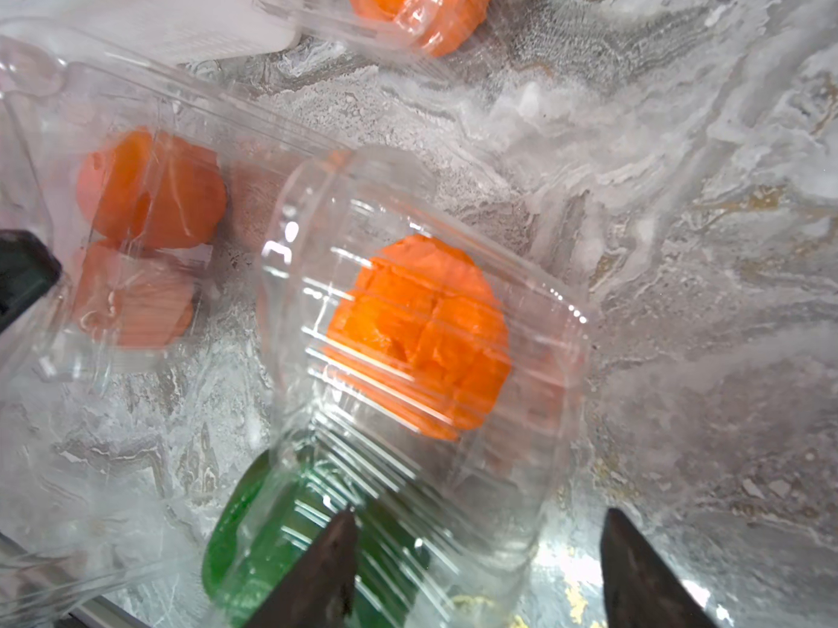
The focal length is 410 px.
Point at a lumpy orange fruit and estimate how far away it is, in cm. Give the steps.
Position in the image: (149, 192)
Endpoints: (139, 243), (166, 134)
Span in pixels = √((166 − 139)² + (243 − 134)²) = 112 px
Real span ≈ 6.5 cm
Depth = focal length × real span / span in pixels = 410 × 6.5 / 112 = 23.8 cm
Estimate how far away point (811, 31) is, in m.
0.132
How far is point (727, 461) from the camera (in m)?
0.131
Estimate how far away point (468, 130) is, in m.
0.197
